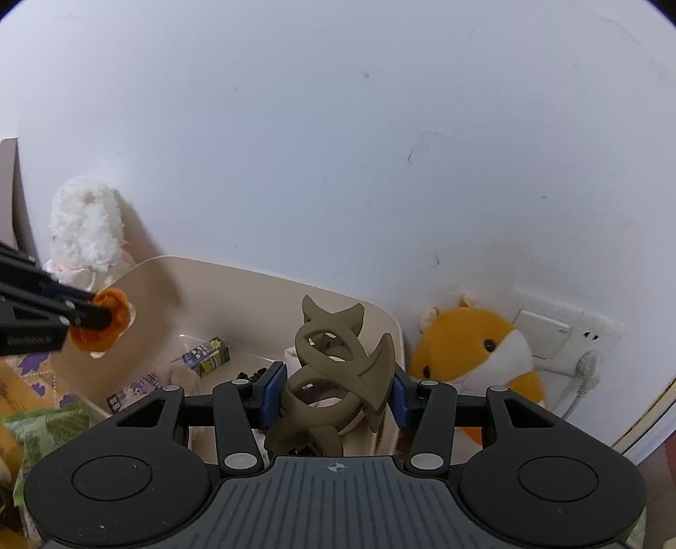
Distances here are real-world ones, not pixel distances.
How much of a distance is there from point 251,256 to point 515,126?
271mm

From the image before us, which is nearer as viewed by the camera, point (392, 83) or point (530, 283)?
point (392, 83)

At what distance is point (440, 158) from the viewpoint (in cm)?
22.1

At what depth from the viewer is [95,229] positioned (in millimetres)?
237

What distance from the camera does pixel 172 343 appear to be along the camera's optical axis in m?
0.356

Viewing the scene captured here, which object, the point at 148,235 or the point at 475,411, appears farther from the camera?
the point at 148,235

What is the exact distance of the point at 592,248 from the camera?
22.0 centimetres

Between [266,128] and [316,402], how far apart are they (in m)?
0.223

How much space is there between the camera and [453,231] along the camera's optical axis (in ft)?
0.824

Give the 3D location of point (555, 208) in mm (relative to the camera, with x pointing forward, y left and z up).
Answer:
(214, -188, 75)

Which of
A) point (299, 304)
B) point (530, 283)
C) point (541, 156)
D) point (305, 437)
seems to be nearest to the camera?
point (305, 437)

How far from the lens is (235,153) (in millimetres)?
255

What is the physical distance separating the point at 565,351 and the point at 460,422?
288mm

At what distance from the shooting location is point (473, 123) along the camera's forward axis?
0.654ft

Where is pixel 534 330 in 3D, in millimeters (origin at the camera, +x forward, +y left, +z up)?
(272, -202, -35)

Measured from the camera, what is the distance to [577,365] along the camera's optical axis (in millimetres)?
280

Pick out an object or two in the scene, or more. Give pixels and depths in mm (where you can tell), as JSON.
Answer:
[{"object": "orange hamster plush", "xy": [478, 359], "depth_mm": 228}, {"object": "wall socket", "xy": [566, 330], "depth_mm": 262}, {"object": "white wall", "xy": [338, 148], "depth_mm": 236}, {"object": "green crinkled packet", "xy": [47, 427]}]

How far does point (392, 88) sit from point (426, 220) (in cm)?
11.2
